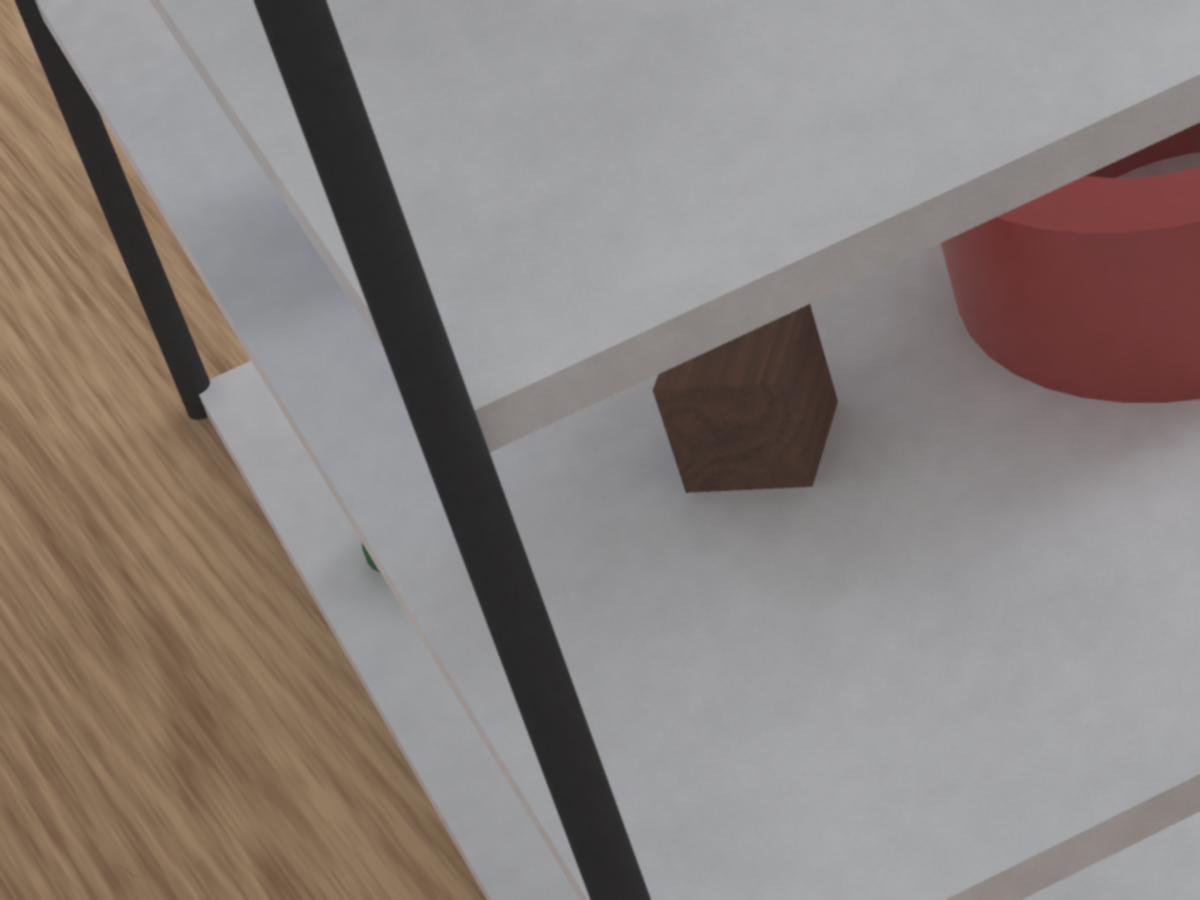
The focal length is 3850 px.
The cube near x=751, y=409 — depth? (Unit: inches) Roughly is fine.
About 34 inches.

What is the distance between the camera and the spot at pixel x=882, y=437? (Unit: inches) Roughly is fine.
About 35 inches.

Is the spot at pixel x=751, y=754 located more distant from the camera compared to the spot at pixel x=71, y=159?
No.

depth of the spot at pixel x=162, y=316
(Unit: inches) Roughly is fine.
About 48 inches.

The spot at pixel x=664, y=682: more than 60 inches from the lens or not?
No.

Determine the distance from the spot at pixel x=162, y=316 to the cube near x=751, y=409. (Unit: inches) Roughly is fine.
About 16 inches.

How far is the spot at pixel x=830, y=236 from where the picture was taken? (Unit: inches) Roughly is fine.
About 26 inches.

